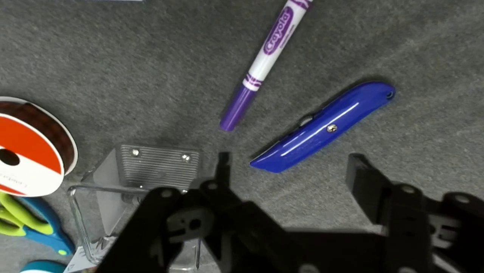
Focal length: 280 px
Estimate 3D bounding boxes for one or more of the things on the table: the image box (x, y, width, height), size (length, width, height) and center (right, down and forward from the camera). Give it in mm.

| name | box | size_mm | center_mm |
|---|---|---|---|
| blue utility knife | [250, 82, 146, 91] | [137, 29, 16] | [69, -7, 256] |

